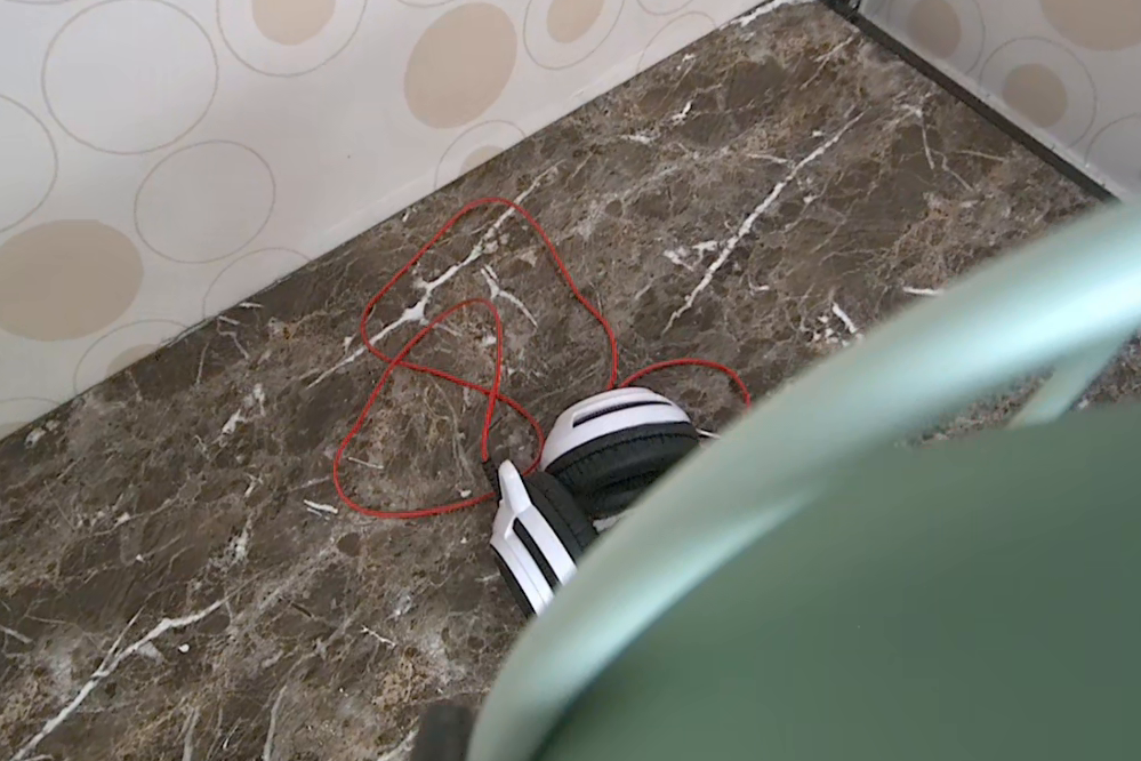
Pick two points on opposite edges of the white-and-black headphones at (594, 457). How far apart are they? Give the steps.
Actual size: about 12.9 cm
Edge pixels: (499, 560), (655, 393)
Size in pixels = sqrt((655 - 499)^2 + (560 - 393)^2) = 229 px
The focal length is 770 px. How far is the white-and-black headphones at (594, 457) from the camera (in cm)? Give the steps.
Distance from the camera = focal length * actual size / size in pixels = 770 * 12.9 / 229 = 43.4 cm
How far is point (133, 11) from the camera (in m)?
0.453
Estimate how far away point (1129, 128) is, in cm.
63.8
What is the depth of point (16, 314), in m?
0.545
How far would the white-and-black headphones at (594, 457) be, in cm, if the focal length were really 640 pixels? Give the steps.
Distance from the camera = focal length * actual size / size in pixels = 640 * 12.9 / 229 = 36.1 cm
